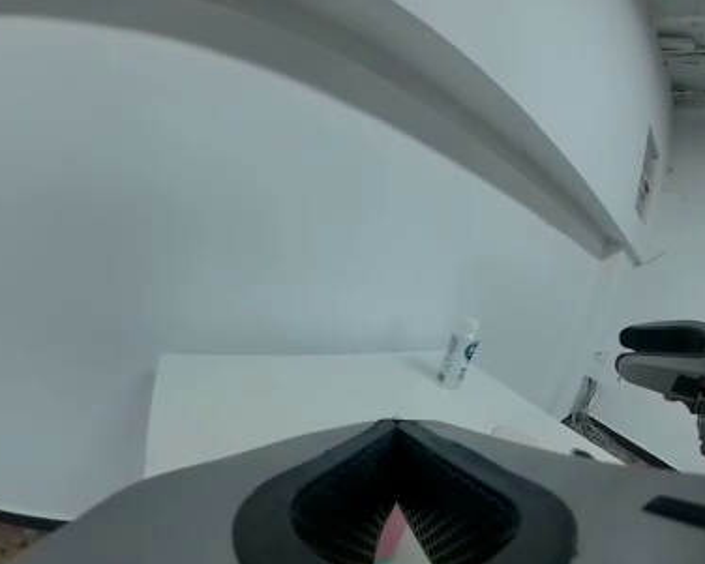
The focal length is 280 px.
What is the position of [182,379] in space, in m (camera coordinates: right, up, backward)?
(-0.293, -0.164, -0.444)

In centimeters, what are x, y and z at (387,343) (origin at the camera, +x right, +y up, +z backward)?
(9.5, -17.4, -77.6)

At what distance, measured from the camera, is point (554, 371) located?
1451 millimetres

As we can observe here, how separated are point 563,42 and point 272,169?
931mm

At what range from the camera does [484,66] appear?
1.556 ft

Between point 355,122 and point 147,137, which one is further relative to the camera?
point 355,122

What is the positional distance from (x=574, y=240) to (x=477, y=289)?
749mm

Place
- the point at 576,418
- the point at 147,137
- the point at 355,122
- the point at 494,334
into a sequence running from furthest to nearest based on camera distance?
1. the point at 576,418
2. the point at 494,334
3. the point at 355,122
4. the point at 147,137

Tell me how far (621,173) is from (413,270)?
3.974 ft

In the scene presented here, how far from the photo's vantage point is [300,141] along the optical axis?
53.3 cm

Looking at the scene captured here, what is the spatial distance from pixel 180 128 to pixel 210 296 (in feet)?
1.043

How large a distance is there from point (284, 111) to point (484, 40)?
0.453m

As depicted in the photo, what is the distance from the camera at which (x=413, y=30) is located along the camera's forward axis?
1.402ft

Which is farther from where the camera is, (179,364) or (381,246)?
(381,246)

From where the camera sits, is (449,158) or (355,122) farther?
(449,158)

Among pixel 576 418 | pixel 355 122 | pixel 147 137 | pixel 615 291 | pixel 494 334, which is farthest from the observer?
pixel 576 418

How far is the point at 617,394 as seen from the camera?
161.0 cm

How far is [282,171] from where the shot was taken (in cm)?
53.6

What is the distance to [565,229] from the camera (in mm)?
1055

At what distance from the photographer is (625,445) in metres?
1.467

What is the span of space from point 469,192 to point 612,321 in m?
2.063

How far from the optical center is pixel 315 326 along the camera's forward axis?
2.183 feet

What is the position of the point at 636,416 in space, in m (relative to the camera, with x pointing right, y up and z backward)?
(2.211, -1.097, -1.446)
